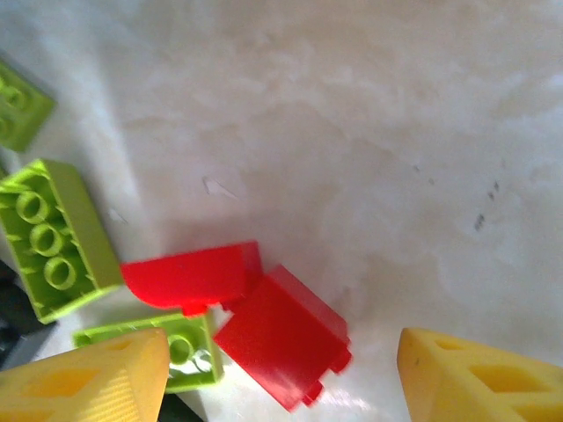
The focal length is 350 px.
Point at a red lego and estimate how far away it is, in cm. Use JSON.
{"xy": [284, 336], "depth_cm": 12.0}
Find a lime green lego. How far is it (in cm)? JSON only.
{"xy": [67, 263], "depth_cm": 14.5}
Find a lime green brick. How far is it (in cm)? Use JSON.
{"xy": [26, 107], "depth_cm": 16.5}
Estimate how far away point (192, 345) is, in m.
0.143
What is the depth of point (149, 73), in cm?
16.6
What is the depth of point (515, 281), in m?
0.137
